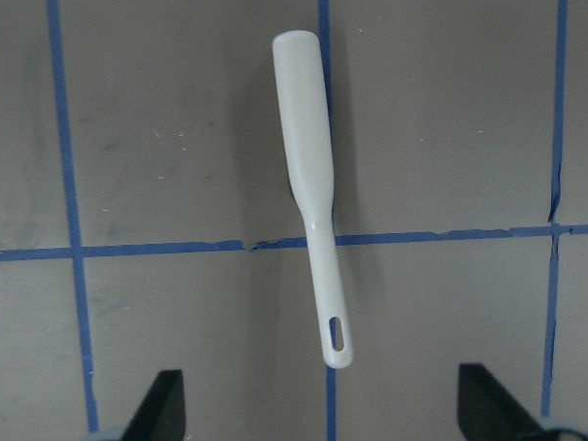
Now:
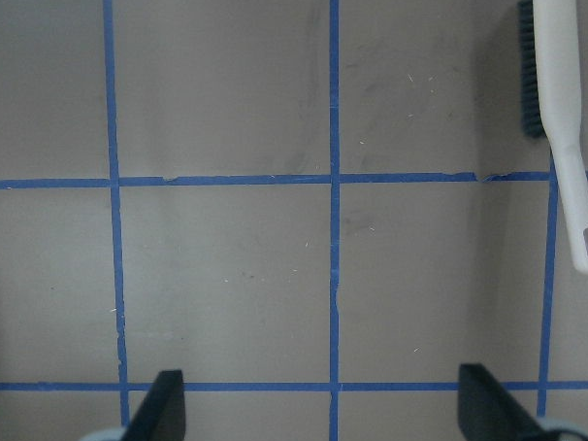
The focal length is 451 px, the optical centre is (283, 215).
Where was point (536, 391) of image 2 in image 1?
out of view
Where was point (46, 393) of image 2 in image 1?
out of view
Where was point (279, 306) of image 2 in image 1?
[24, 400]
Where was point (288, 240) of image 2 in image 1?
[26, 325]
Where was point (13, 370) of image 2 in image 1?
out of view
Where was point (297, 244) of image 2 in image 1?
[38, 329]
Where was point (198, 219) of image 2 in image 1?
out of view
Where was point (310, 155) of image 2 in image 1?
[43, 226]
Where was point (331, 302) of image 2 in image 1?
[85, 392]
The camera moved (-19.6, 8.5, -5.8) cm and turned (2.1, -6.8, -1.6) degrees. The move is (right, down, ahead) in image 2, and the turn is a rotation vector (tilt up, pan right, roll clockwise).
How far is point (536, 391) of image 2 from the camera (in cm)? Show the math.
Match in image 1: out of view, so can't triangulate
Depth ≈ 50.9 cm
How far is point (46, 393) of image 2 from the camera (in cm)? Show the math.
Match in image 1: out of view, so can't triangulate
Depth ≈ 52.6 cm
